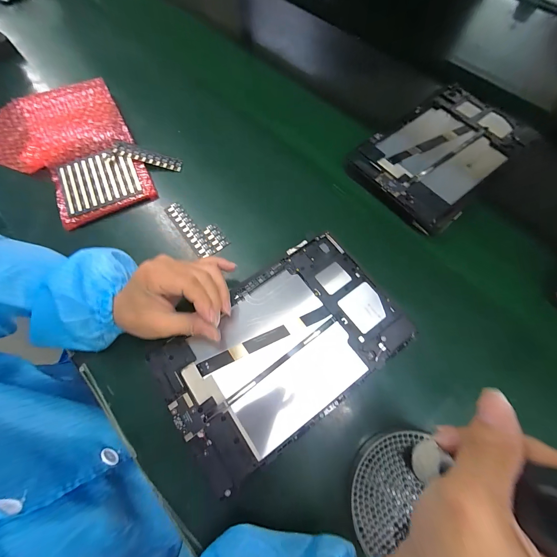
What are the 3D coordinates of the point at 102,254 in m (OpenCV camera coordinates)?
(-0.181, -0.024, 0.280)

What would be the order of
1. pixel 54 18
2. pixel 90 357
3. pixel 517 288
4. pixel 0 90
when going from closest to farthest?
pixel 90 357 < pixel 517 288 < pixel 0 90 < pixel 54 18

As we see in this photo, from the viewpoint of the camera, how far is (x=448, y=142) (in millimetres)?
378

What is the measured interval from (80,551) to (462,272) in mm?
459

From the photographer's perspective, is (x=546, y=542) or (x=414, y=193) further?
(x=414, y=193)

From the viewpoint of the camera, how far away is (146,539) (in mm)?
272

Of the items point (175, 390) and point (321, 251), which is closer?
point (175, 390)

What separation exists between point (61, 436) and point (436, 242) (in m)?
0.46

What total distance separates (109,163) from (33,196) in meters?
0.12

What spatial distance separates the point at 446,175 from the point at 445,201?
4.3 centimetres

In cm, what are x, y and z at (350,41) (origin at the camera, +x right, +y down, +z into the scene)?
(14.5, -47.5, 54.5)

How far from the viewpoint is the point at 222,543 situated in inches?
8.54

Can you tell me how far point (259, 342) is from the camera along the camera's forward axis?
277mm

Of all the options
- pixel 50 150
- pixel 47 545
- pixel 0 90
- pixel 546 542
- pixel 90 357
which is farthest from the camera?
pixel 0 90

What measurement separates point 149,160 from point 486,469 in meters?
0.46

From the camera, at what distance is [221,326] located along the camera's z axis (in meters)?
0.28

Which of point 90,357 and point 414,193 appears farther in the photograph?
point 414,193

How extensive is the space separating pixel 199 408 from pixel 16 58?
700 mm

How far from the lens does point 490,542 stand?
12.0cm

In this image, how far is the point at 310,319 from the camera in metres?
0.28

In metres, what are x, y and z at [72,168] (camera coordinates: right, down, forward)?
(-0.286, -0.152, 0.377)

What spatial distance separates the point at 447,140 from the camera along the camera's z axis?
0.38 meters

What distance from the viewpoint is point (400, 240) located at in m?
0.36
